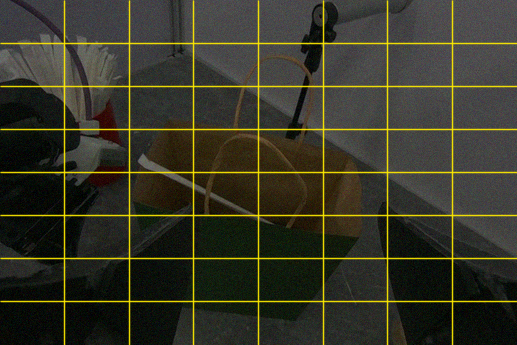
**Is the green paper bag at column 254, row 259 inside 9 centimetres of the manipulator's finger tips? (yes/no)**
No.

